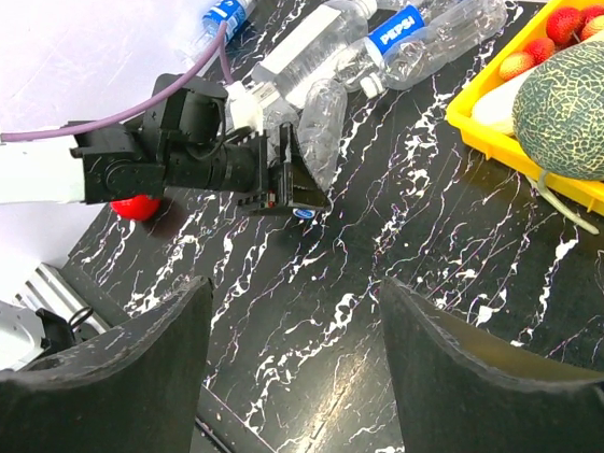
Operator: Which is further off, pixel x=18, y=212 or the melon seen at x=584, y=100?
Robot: pixel x=18, y=212
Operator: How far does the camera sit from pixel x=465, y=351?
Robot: 0.081 meters
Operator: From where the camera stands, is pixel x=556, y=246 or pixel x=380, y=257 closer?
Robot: pixel x=556, y=246
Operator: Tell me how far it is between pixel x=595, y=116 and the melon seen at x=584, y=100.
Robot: 0.016 meters
